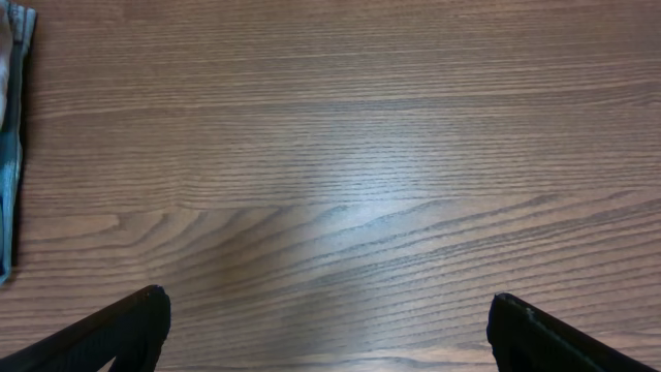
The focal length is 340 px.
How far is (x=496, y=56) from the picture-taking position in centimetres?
30.9

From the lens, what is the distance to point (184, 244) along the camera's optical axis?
27.1 centimetres

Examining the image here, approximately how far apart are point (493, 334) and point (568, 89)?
0.31 meters

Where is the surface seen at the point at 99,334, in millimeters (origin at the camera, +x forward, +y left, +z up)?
(68, 48, -30)

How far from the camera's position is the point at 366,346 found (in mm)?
268

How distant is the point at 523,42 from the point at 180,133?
32.3 centimetres

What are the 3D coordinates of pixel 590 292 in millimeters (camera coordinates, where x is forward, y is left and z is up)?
(284, -221, -91)

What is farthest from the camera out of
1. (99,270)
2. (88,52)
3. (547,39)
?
(547,39)

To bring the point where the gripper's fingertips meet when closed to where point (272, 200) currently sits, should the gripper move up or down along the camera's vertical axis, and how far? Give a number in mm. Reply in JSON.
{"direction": "up", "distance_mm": 22}

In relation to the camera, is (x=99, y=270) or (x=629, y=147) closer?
(x=99, y=270)

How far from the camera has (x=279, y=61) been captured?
29.7 cm

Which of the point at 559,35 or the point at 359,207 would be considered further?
the point at 559,35

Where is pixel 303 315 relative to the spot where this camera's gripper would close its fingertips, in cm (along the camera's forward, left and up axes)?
(17.3, 2.2, -6.9)

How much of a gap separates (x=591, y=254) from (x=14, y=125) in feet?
1.60

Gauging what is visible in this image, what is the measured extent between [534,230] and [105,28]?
0.41 metres

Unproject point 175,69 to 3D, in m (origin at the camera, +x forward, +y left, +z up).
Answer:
(0.291, 0.137, 0.102)

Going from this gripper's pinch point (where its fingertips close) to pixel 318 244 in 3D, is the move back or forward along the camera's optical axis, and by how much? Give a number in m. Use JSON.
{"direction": "forward", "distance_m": 0.182}

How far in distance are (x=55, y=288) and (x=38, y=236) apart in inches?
1.75

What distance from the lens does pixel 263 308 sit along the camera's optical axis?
268mm

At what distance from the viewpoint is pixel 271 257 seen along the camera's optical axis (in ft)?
0.90

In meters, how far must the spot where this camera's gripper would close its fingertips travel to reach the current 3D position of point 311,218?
0.18

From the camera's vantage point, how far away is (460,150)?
0.967 feet

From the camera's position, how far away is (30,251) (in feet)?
0.86

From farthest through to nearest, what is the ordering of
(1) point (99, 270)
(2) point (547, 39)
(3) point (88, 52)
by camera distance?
(2) point (547, 39) > (3) point (88, 52) > (1) point (99, 270)

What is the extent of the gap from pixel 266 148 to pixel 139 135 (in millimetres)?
107

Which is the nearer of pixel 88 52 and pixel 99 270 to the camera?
pixel 99 270

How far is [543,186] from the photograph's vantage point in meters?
0.29
